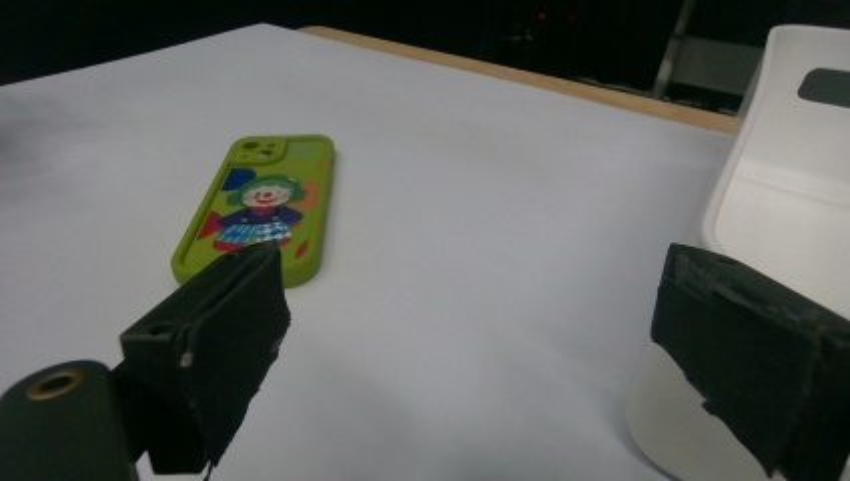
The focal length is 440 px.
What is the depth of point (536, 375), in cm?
18.8
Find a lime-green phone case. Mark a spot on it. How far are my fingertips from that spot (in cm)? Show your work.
Where the fingertips would meet: pixel (458, 272), depth: about 11.2 cm
Lime-green phone case: pixel (263, 205), depth: about 26.6 cm
Ahead = object depth - fingertip depth = 26.6 - 11.2 = 15.4 cm
Right of the fingertips: about -10.7 cm
Down from the fingertips: about -3.0 cm
Total distance = sqrt(ahead^2 + right^2 + down^2) = sqrt(15.4^2 + (-10.7)^2 + (-3.0)^2) = 19.0 cm
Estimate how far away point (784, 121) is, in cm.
28.6
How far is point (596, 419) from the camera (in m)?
0.172
